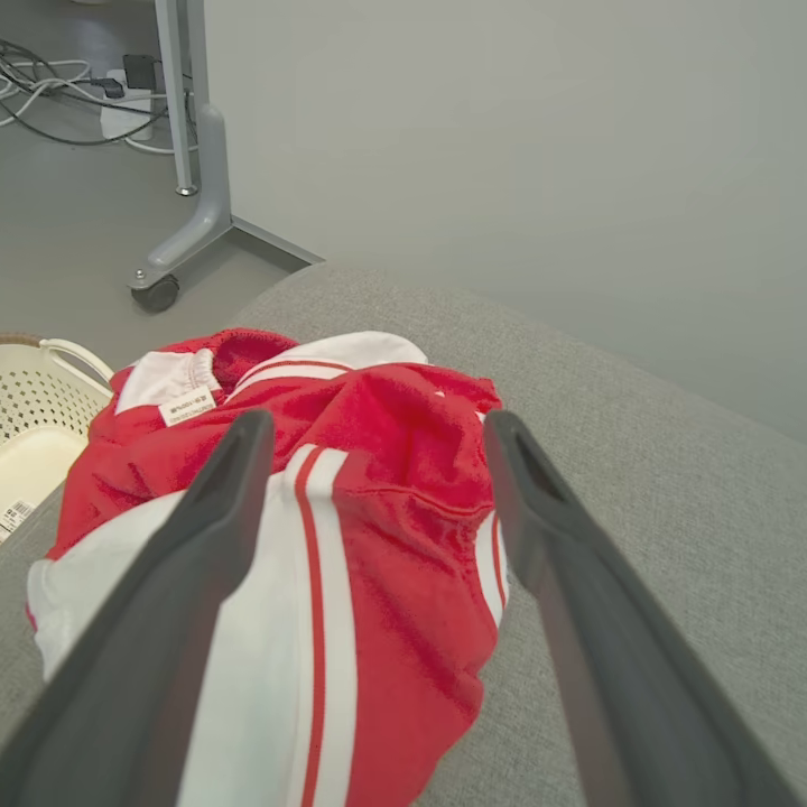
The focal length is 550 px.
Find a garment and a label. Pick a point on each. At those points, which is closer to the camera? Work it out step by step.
Garment: pixel (356, 629), depth ≈ 17.4 cm
Label: pixel (192, 405), depth ≈ 28.3 cm
Compare the depths: 17.4 < 28.3
Answer: garment
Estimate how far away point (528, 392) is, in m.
0.366
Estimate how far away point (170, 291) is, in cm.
84.7
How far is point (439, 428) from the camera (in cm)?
19.8
